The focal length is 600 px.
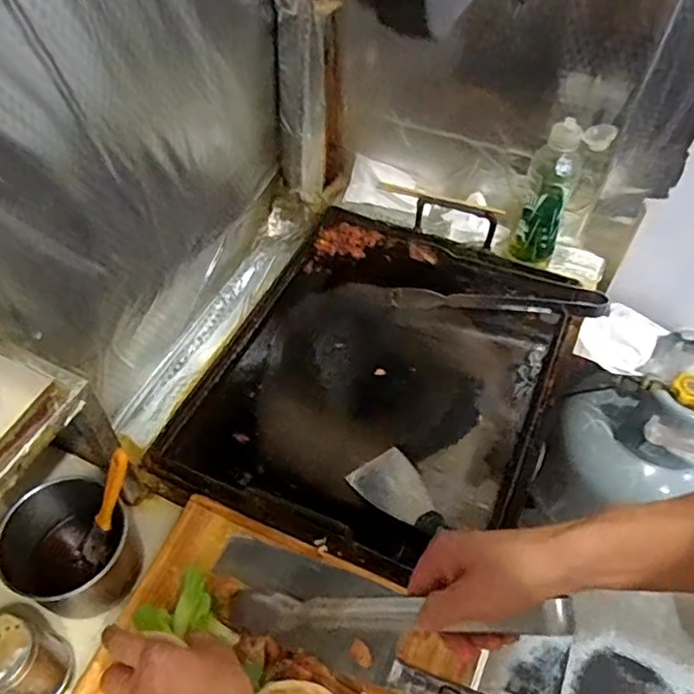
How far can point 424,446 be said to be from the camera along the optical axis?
2.430ft

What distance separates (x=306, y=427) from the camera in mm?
750

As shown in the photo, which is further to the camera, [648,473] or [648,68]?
[648,473]

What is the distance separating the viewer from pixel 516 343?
2.764 feet

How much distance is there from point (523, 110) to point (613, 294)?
391 mm

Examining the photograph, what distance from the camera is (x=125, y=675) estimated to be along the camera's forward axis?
0.458m

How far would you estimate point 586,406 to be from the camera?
1.081m

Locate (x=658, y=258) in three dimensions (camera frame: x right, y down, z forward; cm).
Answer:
(52.4, -14.9, 102.6)

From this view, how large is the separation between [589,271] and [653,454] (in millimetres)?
317

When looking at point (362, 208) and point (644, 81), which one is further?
point (362, 208)

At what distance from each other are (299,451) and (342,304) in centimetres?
23.8

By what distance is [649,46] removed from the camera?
77.4 centimetres

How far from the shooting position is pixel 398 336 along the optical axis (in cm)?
84.4

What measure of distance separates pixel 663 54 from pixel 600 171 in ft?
0.536

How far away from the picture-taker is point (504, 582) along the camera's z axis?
42.0 cm

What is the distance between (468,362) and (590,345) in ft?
1.059

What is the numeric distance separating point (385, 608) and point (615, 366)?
70.6 centimetres

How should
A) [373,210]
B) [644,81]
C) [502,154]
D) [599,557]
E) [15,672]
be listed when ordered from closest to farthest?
1. [599,557]
2. [15,672]
3. [644,81]
4. [502,154]
5. [373,210]

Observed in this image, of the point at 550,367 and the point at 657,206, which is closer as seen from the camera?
the point at 550,367

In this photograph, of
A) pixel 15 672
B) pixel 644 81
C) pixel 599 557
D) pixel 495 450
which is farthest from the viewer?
pixel 644 81

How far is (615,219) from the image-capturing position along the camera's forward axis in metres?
0.991

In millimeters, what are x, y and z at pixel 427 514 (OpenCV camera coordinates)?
(88, 182, 647)

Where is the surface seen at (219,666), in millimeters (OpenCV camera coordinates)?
(-98, 246, 452)
